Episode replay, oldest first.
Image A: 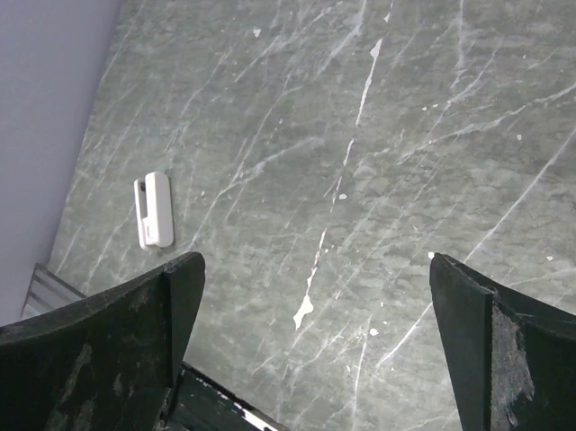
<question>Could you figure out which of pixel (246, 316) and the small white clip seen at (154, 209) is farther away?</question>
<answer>the small white clip seen at (154, 209)</answer>
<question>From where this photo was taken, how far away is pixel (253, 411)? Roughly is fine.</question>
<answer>around 445 mm</answer>
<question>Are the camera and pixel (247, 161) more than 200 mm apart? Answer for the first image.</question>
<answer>yes</answer>
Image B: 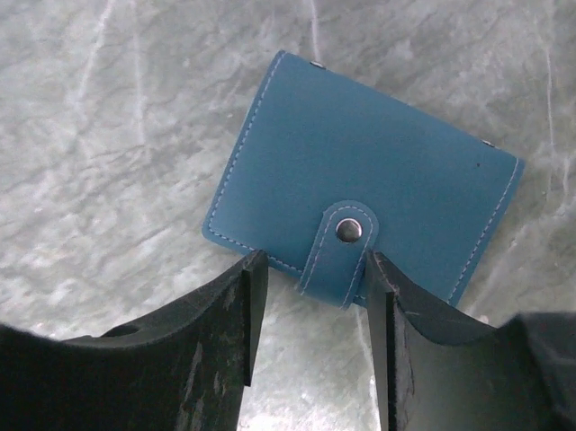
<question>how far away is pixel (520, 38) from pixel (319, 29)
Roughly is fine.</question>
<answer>around 86 mm</answer>
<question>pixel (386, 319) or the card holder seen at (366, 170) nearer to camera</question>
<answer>pixel (386, 319)</answer>
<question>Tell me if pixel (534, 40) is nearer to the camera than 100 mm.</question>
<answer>no</answer>
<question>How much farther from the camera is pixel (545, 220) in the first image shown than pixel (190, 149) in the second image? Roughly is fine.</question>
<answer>137 mm</answer>
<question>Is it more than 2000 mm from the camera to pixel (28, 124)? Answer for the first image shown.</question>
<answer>no</answer>
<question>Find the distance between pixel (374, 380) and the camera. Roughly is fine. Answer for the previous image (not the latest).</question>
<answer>around 370 mm</answer>
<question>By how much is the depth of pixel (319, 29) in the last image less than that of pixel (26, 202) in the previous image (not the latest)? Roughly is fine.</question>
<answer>524 mm</answer>
